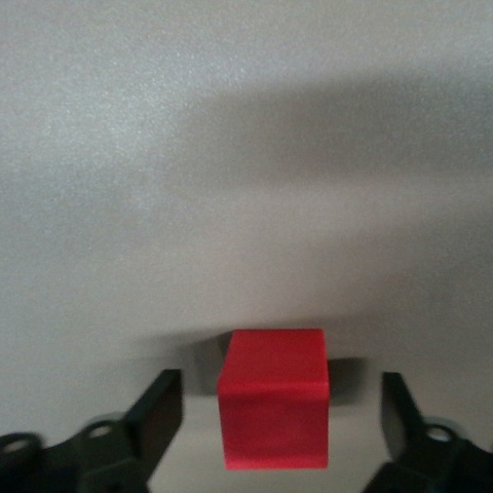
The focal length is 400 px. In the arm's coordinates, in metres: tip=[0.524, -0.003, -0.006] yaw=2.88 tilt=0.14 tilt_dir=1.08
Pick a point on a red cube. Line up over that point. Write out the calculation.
Red cube: pixel (275, 412)
Where the gripper would land: (282, 401)
Offset right in the picture ≈ 0.001 m
Offset up in the picture ≈ 0.017 m (measured parallel to the ground, though from here the point appears below the landing spot)
Picture right, in the arm's axes = (cos(yaw), sin(yaw)) = (cos(2.88), sin(2.88)) = (-0.966, 0.259)
Picture up, in the arm's axes = (-sin(yaw), cos(yaw)) = (-0.259, -0.966)
Move = offset right * picture right + offset up * picture up = 0.001 * (-0.966, 0.259) + 0.017 * (-0.259, -0.966) = (-0.005, -0.016) m
Target = tip + move = (0.524, -0.003) + (-0.005, -0.016) = (0.519, -0.019) m
Distance to move = sqrt((-0.005)^2 + (-0.016)^2) = 0.017 m
Lined up before moving (within 0.02 m)? 0.017 < 0.02, so yes
